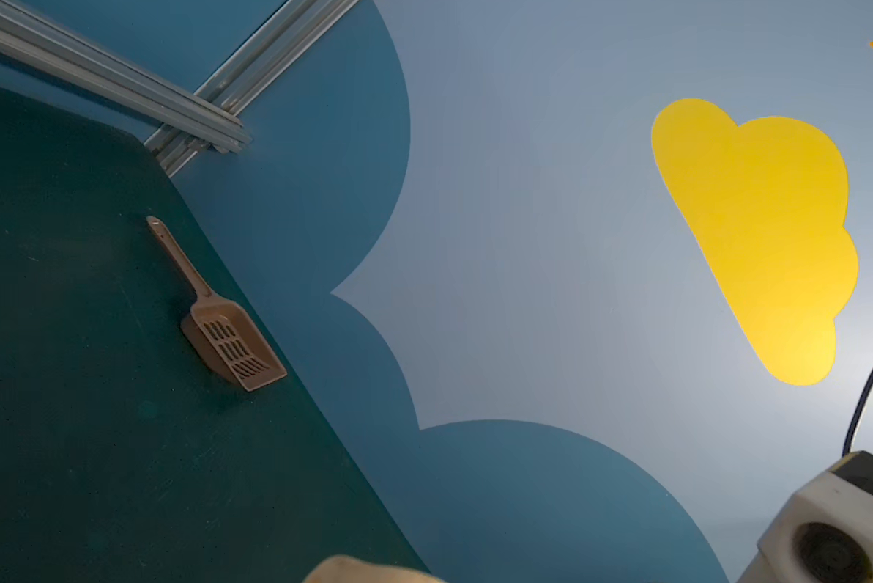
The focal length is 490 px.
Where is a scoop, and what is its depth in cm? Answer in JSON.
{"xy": [229, 334], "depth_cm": 50.0}
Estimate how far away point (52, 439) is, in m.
0.32
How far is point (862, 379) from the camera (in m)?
0.57
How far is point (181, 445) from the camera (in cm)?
40.7
